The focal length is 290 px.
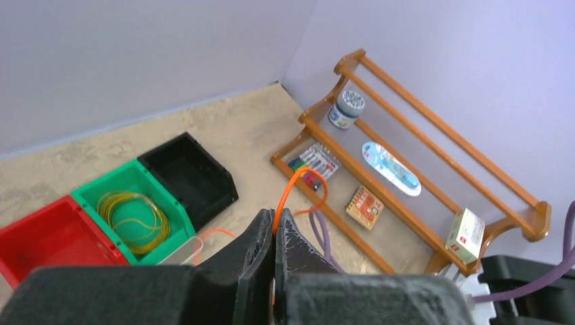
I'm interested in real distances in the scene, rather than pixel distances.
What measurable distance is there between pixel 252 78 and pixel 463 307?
0.90 m

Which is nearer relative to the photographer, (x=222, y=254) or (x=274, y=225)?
(x=222, y=254)

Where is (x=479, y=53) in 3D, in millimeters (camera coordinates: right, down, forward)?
(383, -229, 590)

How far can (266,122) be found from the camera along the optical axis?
2.775 ft

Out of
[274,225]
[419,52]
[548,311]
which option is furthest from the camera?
[419,52]

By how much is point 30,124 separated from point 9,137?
0.132 ft

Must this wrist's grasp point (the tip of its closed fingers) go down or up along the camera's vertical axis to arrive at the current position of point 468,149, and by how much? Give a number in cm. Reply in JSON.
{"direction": "up", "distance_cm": 5.6}

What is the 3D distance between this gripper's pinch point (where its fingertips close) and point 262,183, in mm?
582

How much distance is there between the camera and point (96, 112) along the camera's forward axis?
0.61 m

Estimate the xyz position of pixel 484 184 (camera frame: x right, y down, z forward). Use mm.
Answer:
(401, 40, 602)

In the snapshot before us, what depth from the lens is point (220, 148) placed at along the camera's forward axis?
2.420 feet

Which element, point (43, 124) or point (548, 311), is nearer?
point (548, 311)

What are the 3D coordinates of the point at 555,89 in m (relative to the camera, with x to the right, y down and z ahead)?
(0.485, -0.139, 0.530)

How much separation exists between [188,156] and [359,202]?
0.44 metres

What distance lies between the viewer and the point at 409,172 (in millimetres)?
685

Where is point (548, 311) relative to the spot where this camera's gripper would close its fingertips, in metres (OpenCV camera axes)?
(0.275, 0.128, 0.154)

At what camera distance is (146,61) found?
598mm

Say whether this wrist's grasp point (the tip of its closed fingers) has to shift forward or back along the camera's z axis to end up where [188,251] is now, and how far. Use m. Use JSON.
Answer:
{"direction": "forward", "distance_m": 0.388}

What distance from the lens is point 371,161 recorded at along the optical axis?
674 mm

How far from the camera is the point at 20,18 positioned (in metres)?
0.41

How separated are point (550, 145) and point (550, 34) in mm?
206

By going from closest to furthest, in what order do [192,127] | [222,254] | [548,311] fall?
[222,254] → [548,311] → [192,127]

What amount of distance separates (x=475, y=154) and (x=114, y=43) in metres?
0.73

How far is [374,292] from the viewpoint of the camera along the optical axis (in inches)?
1.24

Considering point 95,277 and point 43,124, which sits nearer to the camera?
point 95,277

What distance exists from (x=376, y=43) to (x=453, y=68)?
0.635ft

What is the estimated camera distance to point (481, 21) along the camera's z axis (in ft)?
1.86
